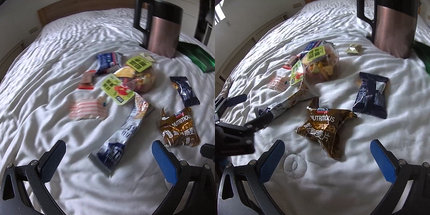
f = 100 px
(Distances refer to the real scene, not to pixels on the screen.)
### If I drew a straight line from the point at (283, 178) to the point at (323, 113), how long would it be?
Approx. 5.7 inches.

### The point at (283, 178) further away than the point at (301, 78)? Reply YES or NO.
NO.

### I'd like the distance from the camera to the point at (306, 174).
Approx. 5.7 inches.

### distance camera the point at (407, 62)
Approx. 7.6 inches.

